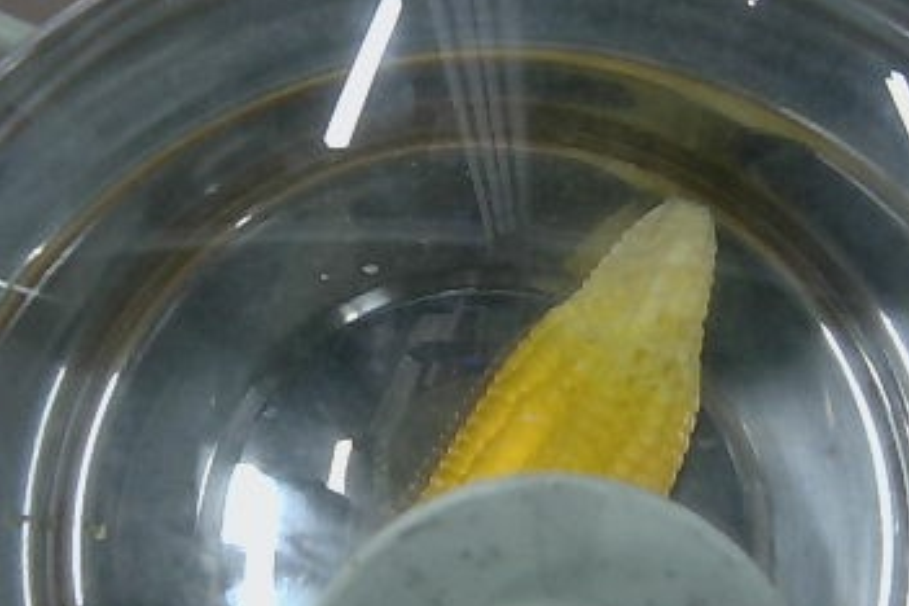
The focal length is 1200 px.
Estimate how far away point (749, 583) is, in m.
0.164
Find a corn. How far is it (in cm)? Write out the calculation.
Location: (594, 394)
Opposite edges: (528, 331), (687, 434)
Span in pixels = √((687 - 528)² + (434 - 331)²) = 189 px
Real span ≈ 3.6 cm
Depth = focal length × real span / span in pixels = 1200 × 3.6 / 189 = 22.9 cm
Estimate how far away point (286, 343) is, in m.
0.274
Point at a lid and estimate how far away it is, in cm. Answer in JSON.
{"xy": [169, 322], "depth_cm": 25.0}
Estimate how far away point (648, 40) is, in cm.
20.4
